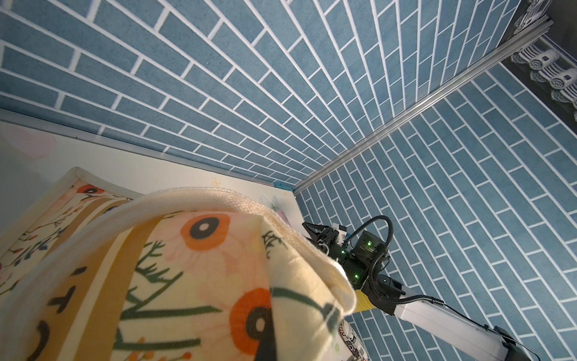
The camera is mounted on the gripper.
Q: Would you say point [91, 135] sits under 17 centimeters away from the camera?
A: no
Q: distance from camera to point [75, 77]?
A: Somewhere near 30.5 centimeters.
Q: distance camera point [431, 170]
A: 73.5 centimeters from the camera.
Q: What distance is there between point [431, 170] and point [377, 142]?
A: roughly 21.5 centimeters
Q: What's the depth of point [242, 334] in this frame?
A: That's 6.9 centimeters.
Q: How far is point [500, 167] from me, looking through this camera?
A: 64.1 centimeters or so.
